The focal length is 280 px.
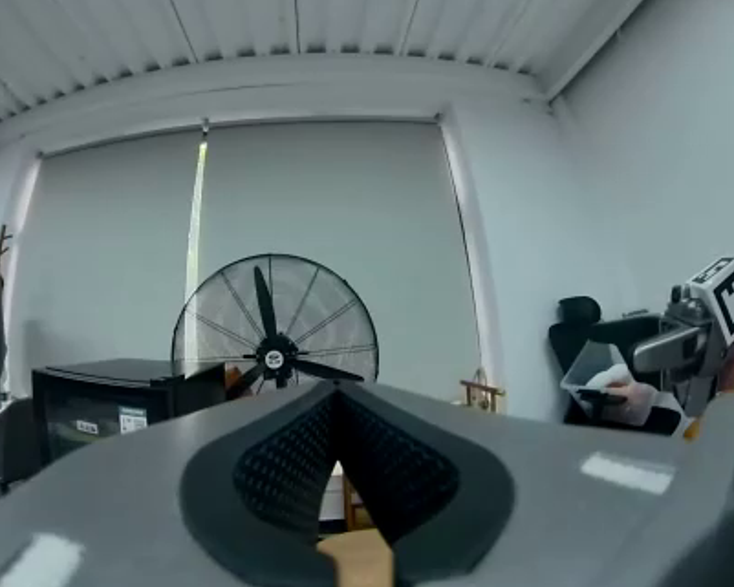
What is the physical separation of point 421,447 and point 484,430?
0.018 metres

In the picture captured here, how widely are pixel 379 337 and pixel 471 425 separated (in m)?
1.543

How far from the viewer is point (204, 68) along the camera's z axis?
1.286 m

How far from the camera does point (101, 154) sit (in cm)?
138.5

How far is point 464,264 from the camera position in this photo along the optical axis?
172.9 centimetres

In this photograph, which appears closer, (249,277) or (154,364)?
(154,364)

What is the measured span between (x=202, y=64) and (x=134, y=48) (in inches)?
19.54

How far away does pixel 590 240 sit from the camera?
168.1 cm

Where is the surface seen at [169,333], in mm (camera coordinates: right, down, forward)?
(-1152, 274, 1407)

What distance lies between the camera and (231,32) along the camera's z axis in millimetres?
1113

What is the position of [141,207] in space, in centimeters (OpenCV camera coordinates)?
(-149.3, -53.1, 142.6)

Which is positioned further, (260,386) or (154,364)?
(260,386)

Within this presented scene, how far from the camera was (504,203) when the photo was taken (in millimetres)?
1600

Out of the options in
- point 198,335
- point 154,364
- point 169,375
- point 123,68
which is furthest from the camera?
point 123,68

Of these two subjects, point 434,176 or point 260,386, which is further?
point 434,176

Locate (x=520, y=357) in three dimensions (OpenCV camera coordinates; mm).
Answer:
(874, 381, 1506)

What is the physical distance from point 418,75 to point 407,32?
0.306 metres

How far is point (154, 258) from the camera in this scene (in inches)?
55.94

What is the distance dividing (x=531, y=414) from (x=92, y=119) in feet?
11.753

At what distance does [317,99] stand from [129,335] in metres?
1.975

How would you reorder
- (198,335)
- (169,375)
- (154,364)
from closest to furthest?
(169,375), (154,364), (198,335)

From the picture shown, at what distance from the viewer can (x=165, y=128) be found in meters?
1.457

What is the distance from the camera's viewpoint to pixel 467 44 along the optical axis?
1431 mm
